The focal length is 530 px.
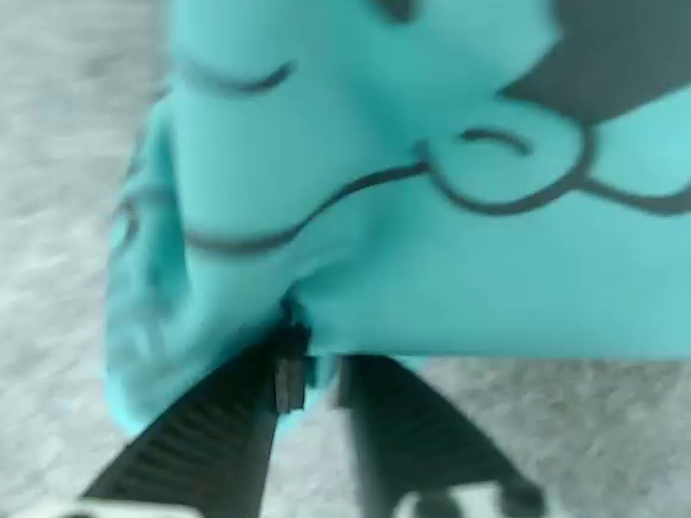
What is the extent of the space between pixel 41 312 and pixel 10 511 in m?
0.077

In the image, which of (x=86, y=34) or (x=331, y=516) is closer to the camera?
(x=86, y=34)

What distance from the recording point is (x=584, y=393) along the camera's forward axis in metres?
0.160

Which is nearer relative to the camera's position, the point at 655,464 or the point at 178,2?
the point at 178,2

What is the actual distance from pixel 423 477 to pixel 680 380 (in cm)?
11.3

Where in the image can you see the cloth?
[454,168]

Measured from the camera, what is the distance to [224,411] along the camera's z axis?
0.330 feet

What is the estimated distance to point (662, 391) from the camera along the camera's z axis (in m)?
0.160

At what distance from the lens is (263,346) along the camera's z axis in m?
0.124

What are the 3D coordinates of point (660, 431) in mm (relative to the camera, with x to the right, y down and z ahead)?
(97, 53, 167)

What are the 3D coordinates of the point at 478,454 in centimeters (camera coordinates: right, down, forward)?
(2.2, 3.2, 9.0)

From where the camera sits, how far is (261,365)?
11.6 cm

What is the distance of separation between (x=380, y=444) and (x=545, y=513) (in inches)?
1.17

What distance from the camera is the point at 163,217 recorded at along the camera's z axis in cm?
12.7

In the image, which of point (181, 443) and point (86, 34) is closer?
point (181, 443)

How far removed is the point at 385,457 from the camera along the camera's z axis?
0.301 ft

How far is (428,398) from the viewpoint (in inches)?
4.24

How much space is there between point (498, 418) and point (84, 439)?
0.410 feet
